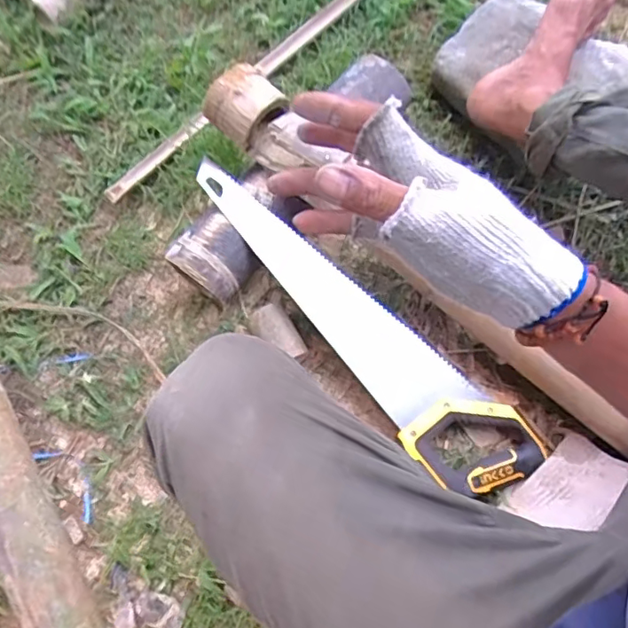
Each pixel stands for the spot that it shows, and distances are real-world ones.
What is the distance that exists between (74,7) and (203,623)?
98.9 centimetres

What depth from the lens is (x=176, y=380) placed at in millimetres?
380

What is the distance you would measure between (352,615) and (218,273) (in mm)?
468

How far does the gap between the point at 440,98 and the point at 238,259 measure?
1.499ft

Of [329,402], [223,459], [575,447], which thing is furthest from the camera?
[575,447]

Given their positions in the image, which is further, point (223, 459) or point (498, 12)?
point (498, 12)

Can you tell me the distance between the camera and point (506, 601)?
0.38 meters

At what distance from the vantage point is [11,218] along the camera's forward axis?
0.88 metres

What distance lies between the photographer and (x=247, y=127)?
2.333 feet

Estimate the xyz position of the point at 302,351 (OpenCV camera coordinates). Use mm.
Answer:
(-16, 50, 731)

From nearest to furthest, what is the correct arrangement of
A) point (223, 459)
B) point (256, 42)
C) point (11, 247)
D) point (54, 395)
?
point (223, 459), point (54, 395), point (11, 247), point (256, 42)

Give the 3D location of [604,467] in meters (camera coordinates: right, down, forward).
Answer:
(0.341, 0.180, 0.646)

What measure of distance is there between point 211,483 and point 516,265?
9.25 inches

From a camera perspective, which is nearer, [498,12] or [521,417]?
[521,417]

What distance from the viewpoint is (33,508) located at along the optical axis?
47.4cm

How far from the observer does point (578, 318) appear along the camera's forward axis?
1.011 feet

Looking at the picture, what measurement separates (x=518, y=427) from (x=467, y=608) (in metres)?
0.36

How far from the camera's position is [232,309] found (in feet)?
2.60

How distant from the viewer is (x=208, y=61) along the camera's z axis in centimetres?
94.3

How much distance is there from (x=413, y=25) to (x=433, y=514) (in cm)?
85.6

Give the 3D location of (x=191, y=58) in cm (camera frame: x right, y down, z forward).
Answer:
(-20.6, -42.7, 92.0)

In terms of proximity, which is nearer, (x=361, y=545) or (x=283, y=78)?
(x=361, y=545)

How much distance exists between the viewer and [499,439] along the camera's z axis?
0.69 metres
